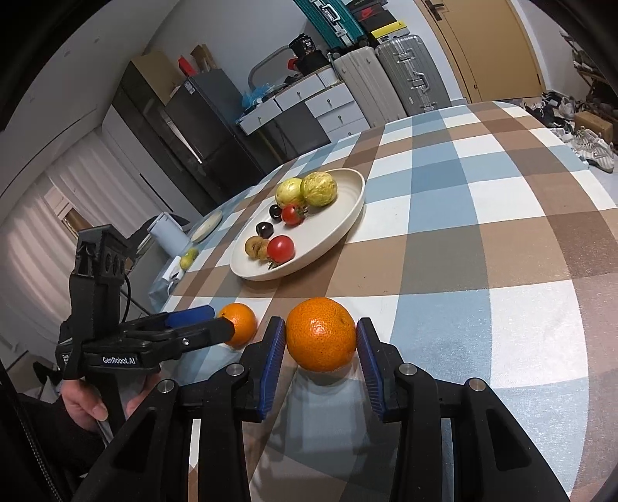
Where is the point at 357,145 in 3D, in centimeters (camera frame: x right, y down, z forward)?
(7.8, -25.6, 45.1)

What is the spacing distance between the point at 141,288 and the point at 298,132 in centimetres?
203.9

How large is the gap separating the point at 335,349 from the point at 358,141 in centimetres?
47.9

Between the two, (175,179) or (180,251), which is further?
(175,179)

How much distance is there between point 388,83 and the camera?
124.7 cm

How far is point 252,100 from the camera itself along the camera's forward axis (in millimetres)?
1717

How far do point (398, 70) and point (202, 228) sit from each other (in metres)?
1.59

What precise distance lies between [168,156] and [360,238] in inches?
121.36

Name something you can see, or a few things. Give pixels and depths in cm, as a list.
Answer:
- kettle [166,233]: 103.4 cm

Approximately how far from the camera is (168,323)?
206 millimetres

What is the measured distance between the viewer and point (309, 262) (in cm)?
22.6

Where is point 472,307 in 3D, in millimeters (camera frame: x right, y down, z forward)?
(97, 26, 127)

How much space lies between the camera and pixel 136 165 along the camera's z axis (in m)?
2.42

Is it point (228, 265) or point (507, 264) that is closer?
point (507, 264)

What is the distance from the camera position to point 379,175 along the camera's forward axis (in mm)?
306

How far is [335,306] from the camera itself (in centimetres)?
12.4

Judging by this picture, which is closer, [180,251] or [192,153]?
[180,251]

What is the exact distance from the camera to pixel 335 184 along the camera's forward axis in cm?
29.3
